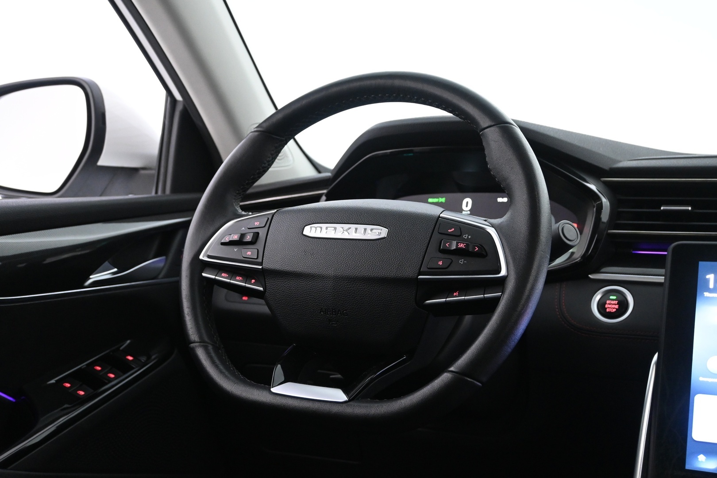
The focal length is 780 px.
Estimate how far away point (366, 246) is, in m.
0.707
